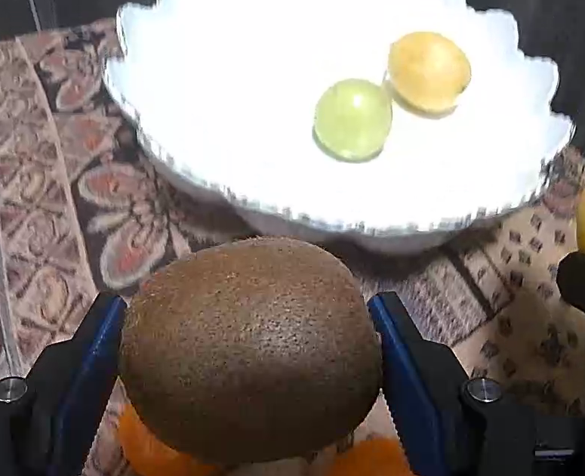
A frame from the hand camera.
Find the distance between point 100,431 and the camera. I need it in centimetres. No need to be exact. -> About 18 cm
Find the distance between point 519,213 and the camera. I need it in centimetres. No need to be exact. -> About 27 cm
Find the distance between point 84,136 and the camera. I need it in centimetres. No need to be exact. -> About 28 cm
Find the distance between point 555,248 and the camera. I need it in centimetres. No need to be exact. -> About 26 cm
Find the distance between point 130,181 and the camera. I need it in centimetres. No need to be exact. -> About 26 cm
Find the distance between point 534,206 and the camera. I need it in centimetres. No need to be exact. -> About 27 cm
